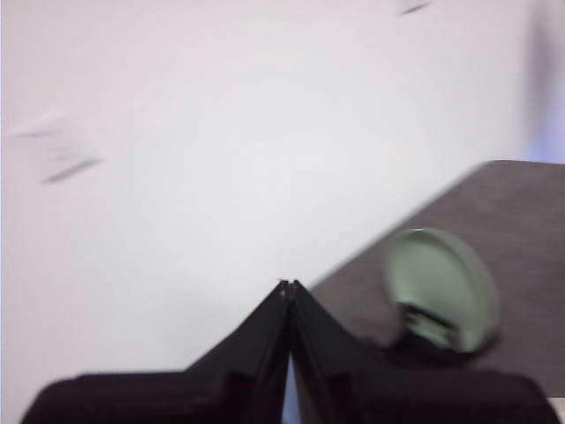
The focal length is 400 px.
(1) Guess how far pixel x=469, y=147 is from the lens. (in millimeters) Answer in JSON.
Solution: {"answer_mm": 1123}
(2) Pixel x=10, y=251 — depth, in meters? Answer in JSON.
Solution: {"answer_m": 0.690}
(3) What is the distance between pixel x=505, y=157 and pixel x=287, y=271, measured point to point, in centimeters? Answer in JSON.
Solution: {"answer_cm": 76.2}
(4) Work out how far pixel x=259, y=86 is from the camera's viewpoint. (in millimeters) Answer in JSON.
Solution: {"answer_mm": 824}
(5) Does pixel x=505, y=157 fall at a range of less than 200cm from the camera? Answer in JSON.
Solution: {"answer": true}
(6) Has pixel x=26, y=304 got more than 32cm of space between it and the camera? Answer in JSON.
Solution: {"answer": true}
